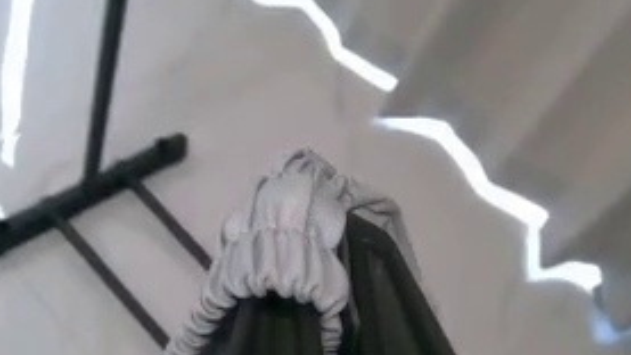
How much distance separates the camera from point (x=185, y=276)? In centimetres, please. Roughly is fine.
Approximately 116 centimetres
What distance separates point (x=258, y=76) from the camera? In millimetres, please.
Approximately 1502 millimetres
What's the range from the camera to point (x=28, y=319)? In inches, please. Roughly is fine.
Approximately 40 inches
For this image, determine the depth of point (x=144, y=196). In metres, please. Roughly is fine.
Approximately 1.22 metres
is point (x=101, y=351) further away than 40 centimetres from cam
Yes
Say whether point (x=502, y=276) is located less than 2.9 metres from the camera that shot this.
Yes
